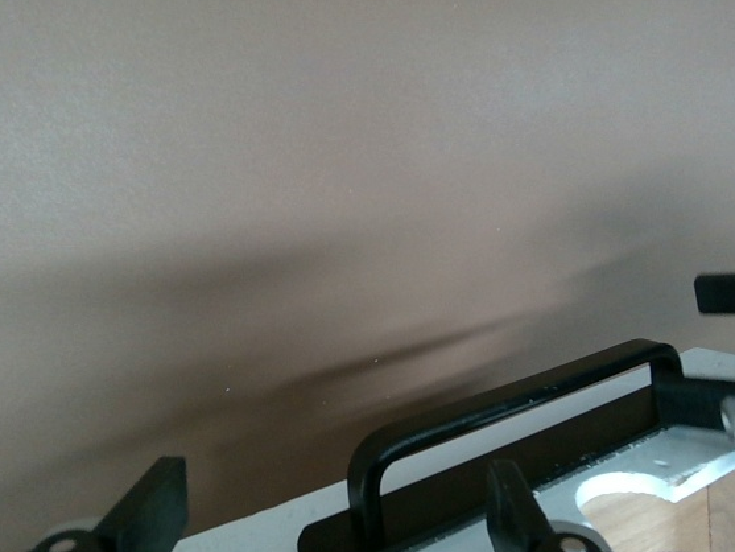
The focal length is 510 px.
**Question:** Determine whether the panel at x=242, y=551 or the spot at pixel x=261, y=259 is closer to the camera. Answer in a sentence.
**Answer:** That's the panel at x=242, y=551.

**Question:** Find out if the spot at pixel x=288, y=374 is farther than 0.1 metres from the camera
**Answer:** yes

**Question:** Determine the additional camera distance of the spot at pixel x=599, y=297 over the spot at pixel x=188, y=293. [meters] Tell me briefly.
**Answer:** Approximately 0.150 metres.

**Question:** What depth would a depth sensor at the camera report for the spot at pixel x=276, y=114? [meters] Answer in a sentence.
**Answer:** The spot at pixel x=276, y=114 sits about 0.289 metres away.

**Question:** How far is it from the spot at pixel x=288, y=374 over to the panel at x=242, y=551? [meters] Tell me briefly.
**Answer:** Around 0.128 metres.

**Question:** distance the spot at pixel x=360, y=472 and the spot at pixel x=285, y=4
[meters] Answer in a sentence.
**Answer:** I get 0.247 metres.

